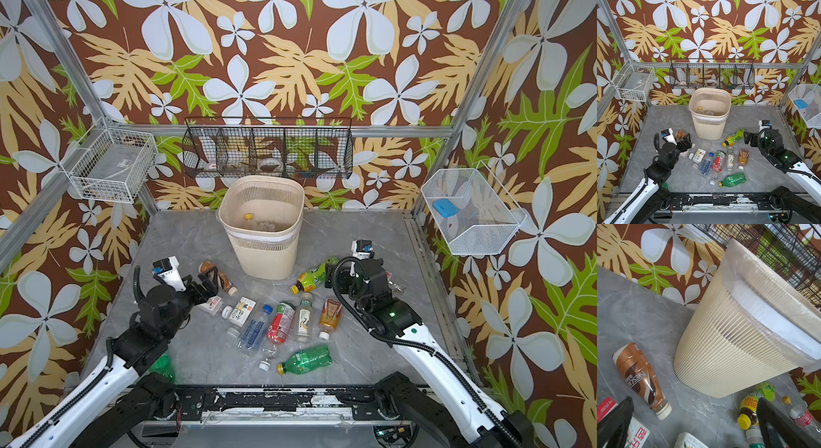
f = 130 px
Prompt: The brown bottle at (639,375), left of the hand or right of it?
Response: left

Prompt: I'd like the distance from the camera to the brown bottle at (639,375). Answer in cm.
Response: 25.0

